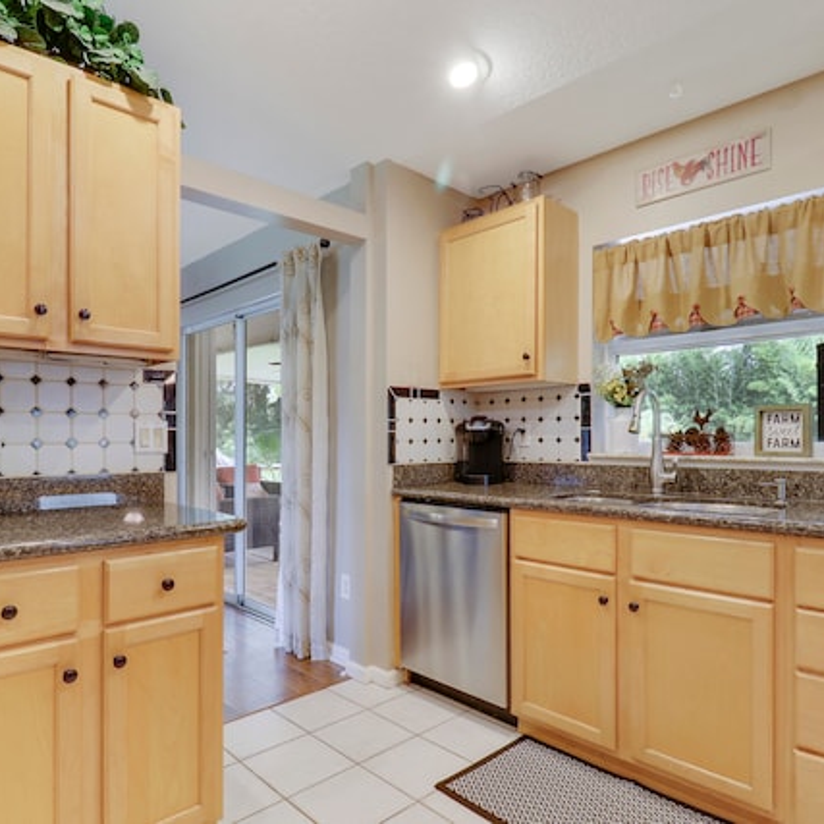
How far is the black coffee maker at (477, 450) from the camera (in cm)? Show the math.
Endpoints: (480, 416), (480, 483)
True size ≈ 34.0 cm
Apparent size = 483 − 416 = 67 px
Focal length ≈ 590 px
Depth = focal length × true size / apparent size = 590 × 34.0 / 67 = 299.4 cm
